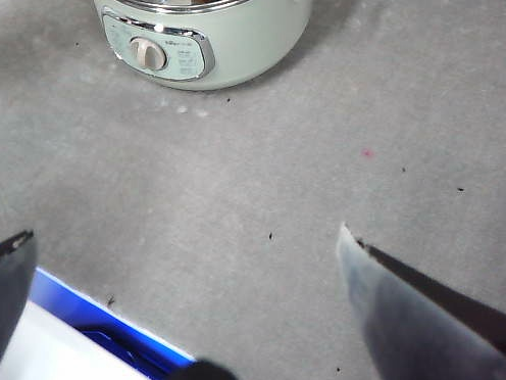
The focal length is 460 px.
Give the horizontal offset in the image from the fingertips to the pot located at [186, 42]. I need it in centimetres.
left: 0.8 centimetres
Give the horizontal offset in the image from the fingertips to the knob. I need it in centimetres.
left: 4.3 centimetres
Please tell me if, in the camera image, the end effector must shift up or down to be aimed at the pot.
up
In the direction the gripper is pointing, how far off is the knob (centimetres)?
approx. 33.7 centimetres
What's the forward offset of the pot from the fingertips along the tool axis (centimetres)?
approx. 32.4 centimetres
